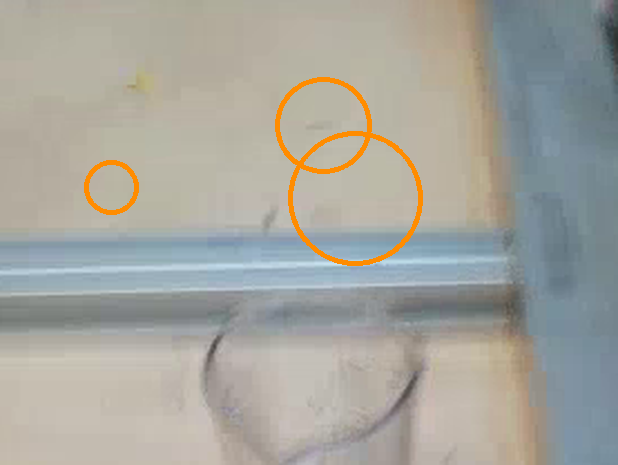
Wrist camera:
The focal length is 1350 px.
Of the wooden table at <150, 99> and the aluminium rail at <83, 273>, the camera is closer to the aluminium rail.
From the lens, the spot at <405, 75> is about 24.3 inches away.
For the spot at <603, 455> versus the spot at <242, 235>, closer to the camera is the spot at <603, 455>.
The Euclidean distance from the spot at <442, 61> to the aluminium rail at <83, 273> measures 8.7 inches.
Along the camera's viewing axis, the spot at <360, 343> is 13.7 inches out.
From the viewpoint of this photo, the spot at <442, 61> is 24.6 inches away.
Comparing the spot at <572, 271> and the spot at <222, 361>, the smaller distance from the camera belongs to the spot at <222, 361>.
